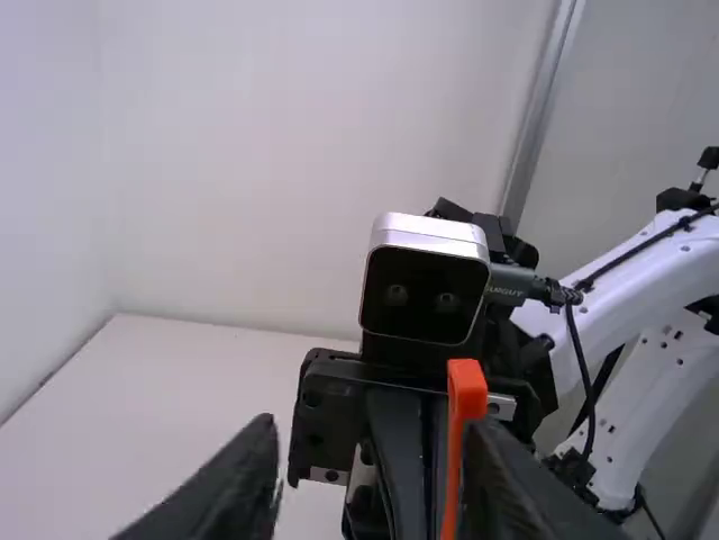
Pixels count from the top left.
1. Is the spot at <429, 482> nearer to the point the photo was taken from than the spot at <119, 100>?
yes
